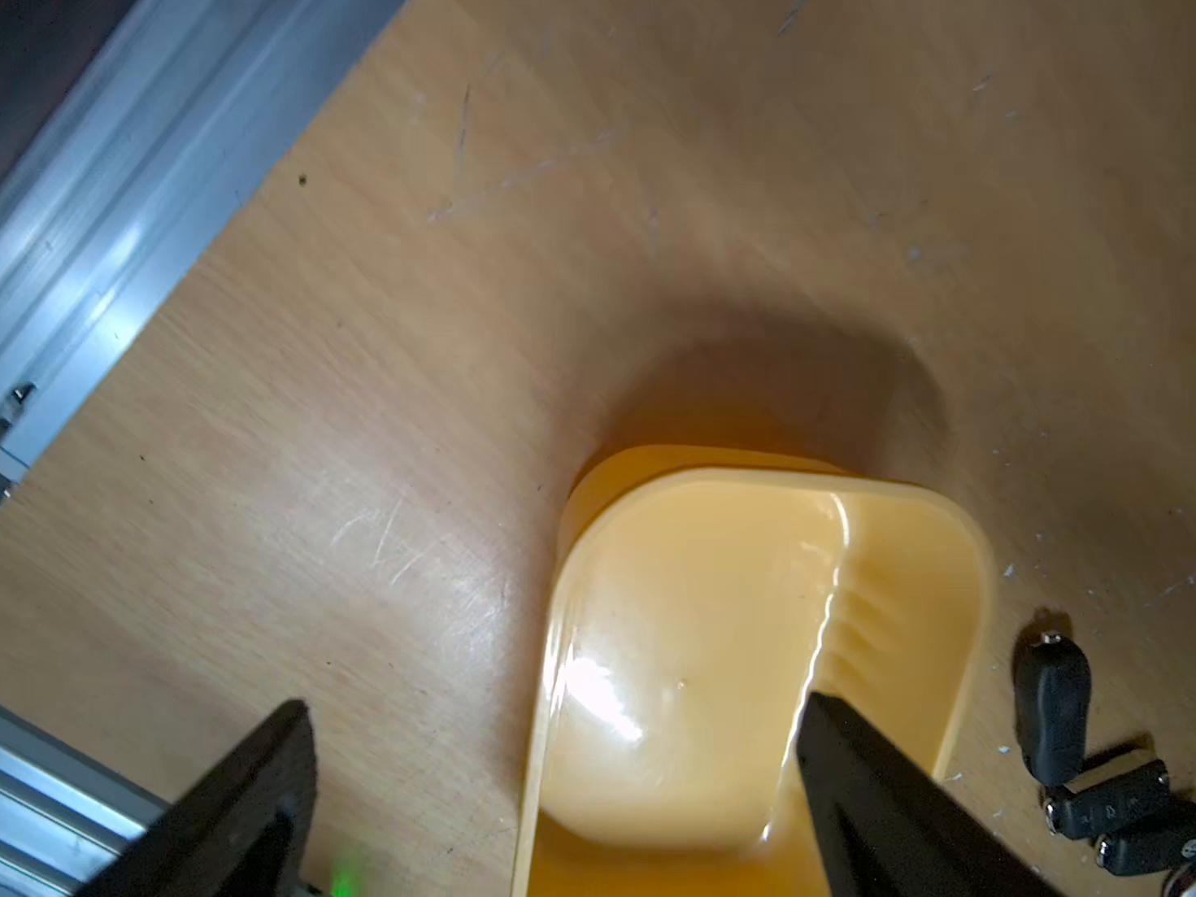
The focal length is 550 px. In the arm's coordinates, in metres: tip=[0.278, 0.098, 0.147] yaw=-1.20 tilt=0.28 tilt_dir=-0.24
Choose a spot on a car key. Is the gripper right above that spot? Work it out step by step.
Car key: pixel (1054, 664)
Going straight down, the gripper lands at: (493, 454)
Offset right in the picture ≈ 0.283 m
Offset up in the picture ≈ -0.113 m
Picture right, in the arm's axes = (cos(yaw), sin(yaw)) = (cos(-1.20), sin(-1.20)) = (0.362, -0.932)
Picture up, in the arm's axes = (-sin(yaw), cos(yaw)) = (0.932, 0.362)
Move = offset right × picture right + offset up × picture up = 0.283 × (0.362, -0.932) + (-0.113) × (0.932, 0.362) = (-0.003, -0.305) m
New position = tip + move = (0.278, 0.098) + (-0.003, -0.305) = (0.275, -0.207) m
Length of the move = √((-0.003)² + (-0.305)²) = 0.305 m
Lined up (within 0.02 m)? 0.305 ≥ 0.02, so no
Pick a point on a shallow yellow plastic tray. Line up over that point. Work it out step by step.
Shallow yellow plastic tray: pixel (761, 576)
Going straight down, the gripper lands at: (493, 454)
Offset right in the picture ≈ 0.128 m
Offset up in the picture ≈ -0.064 m
Picture right, in the arm's axes = (cos(yaw), sin(yaw)) = (cos(-1.20), sin(-1.20)) = (0.362, -0.932)
Picture up, in the arm's axes = (-sin(yaw), cos(yaw)) = (0.932, 0.362)
Move = offset right × picture right + offset up × picture up = 0.128 × (0.362, -0.932) + (-0.064) × (0.932, 0.362) = (-0.013, -0.142) m
New position = tip + move = (0.278, 0.098) + (-0.013, -0.142) = (0.265, -0.044) m
Length of the move = √((-0.013)² + (-0.142)²) = 0.143 m
Lined up before moving (within 0.02 m)? 0.143 ≥ 0.02, so no
